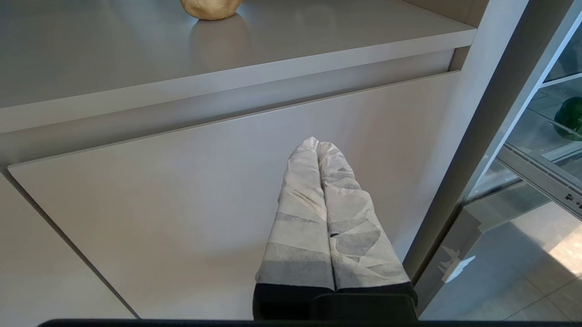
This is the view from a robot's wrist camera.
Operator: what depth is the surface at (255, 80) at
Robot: Approximately 270 millimetres
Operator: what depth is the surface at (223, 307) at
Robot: Approximately 517 millimetres
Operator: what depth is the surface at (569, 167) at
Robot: Approximately 581 millimetres
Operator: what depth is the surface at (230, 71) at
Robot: Approximately 256 millimetres
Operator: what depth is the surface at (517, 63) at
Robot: Approximately 377 millimetres
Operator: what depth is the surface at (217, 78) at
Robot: Approximately 256 millimetres
